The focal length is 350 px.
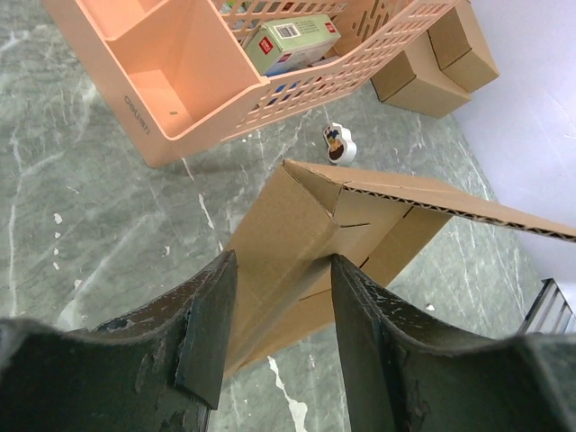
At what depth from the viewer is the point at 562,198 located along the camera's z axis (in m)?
0.641

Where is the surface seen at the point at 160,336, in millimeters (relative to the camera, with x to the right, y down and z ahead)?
(-23, 22, 65)

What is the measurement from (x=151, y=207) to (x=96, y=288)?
0.069m

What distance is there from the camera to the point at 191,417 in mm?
86

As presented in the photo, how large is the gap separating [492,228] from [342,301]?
1.964 feet

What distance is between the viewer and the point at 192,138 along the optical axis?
25.8cm

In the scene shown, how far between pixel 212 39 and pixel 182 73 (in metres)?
0.051

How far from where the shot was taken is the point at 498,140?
0.691 m

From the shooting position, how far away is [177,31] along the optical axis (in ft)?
0.889

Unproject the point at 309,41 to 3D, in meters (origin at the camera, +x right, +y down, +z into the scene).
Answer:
(0.022, -0.179, 0.356)

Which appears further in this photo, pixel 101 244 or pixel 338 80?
pixel 338 80

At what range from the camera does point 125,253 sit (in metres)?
0.237

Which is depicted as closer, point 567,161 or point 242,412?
point 242,412

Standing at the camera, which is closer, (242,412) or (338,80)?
(242,412)

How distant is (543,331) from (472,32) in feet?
1.639

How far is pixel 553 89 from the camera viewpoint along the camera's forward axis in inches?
24.11

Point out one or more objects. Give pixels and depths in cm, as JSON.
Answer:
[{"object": "green packet", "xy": [292, 40], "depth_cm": 34.0}, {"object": "small white roll", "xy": [339, 144], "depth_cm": 39.2}]

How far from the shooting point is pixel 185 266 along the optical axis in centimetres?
25.9
